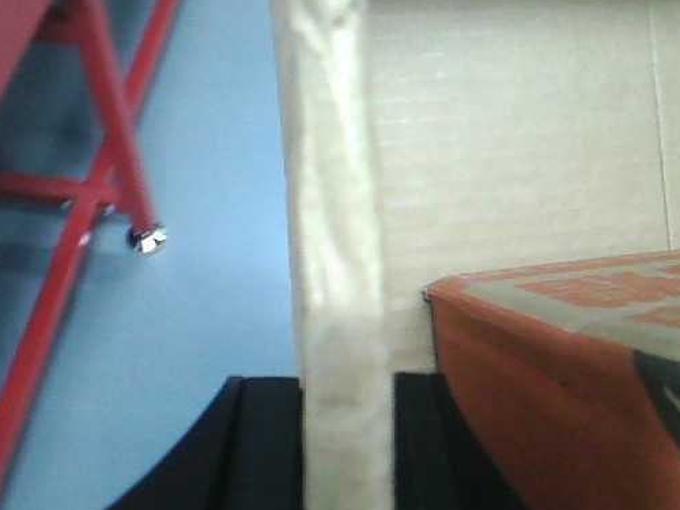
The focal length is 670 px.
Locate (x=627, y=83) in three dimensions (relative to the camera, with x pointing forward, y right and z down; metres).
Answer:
(0.270, 0.115, -0.069)

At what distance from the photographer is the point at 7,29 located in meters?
0.674

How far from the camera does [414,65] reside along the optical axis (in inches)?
10.13

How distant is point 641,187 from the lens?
0.270 metres

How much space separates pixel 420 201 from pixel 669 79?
0.378 ft

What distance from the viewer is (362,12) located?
8.4 centimetres

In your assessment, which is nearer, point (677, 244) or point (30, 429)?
point (677, 244)

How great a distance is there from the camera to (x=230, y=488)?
8.6 cm

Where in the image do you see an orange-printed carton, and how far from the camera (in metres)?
(585, 395), 0.181 metres

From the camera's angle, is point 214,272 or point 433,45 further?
point 214,272

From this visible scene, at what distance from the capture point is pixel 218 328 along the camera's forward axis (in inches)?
40.98

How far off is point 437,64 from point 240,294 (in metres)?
0.822

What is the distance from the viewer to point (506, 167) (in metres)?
0.261

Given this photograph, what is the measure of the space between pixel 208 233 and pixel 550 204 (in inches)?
32.99

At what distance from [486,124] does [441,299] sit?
72mm

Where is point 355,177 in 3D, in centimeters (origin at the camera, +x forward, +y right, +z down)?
(8.5, 0.2, -1.0)

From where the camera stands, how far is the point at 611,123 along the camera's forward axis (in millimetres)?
268

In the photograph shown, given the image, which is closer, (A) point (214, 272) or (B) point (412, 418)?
(B) point (412, 418)
